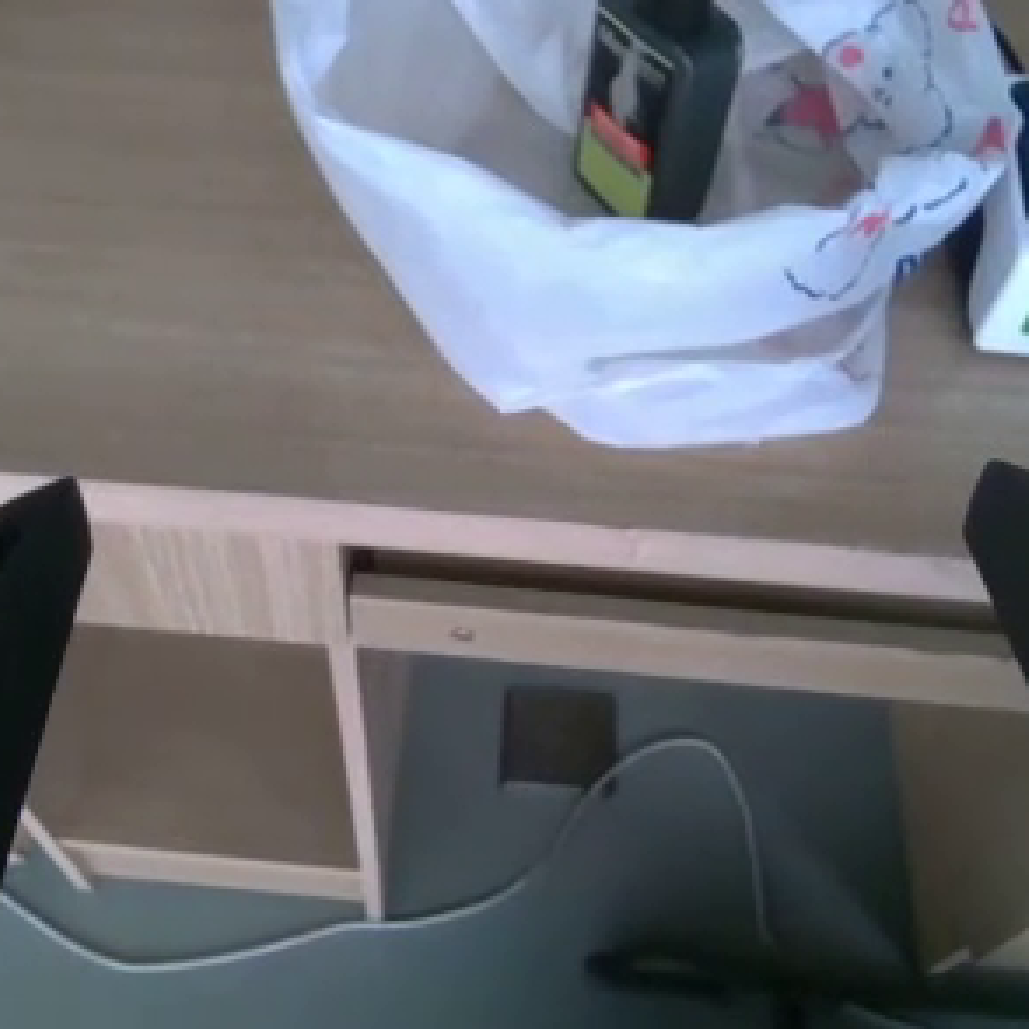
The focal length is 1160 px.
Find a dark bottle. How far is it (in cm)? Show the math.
Position in the image: (670, 43)
Opposite edges: (594, 52), (736, 75)
Size in pixels = sqrt((736 - 594)**2 + (75 - 52)**2) = 144 px
Actual size ~ 6.0 cm
Depth = focal length * actual size / size in pixels = 1160 * 6.0 / 144 = 48.3 cm
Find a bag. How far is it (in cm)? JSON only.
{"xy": [684, 334], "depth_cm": 40.2}
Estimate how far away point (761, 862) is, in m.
1.067
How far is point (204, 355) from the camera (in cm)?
48.0
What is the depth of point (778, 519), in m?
0.437
